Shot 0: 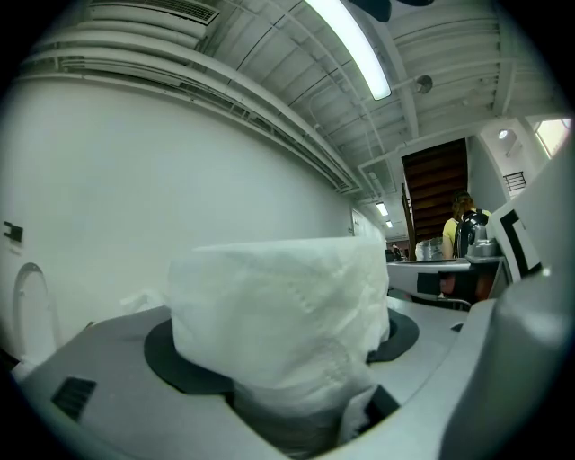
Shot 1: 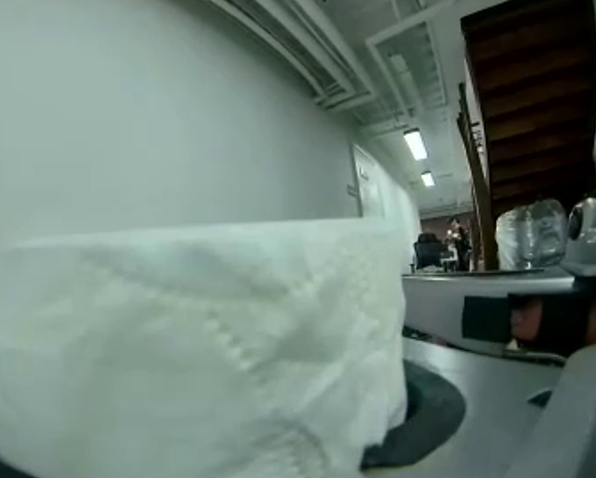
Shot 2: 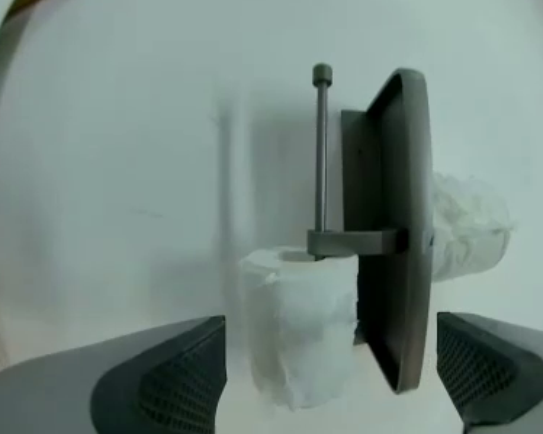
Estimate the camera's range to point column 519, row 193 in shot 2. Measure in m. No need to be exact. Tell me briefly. Around 0.2 metres.
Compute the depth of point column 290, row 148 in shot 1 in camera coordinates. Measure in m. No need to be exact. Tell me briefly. Looks like 1.8 metres.
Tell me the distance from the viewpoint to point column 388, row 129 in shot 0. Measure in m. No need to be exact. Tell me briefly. The depth is 1.4 metres.
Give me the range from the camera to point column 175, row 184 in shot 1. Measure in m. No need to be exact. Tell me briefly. Around 0.9 metres.
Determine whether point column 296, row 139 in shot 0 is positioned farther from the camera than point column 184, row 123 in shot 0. Yes.
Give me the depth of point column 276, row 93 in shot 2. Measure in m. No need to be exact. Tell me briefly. Approximately 0.2 metres.
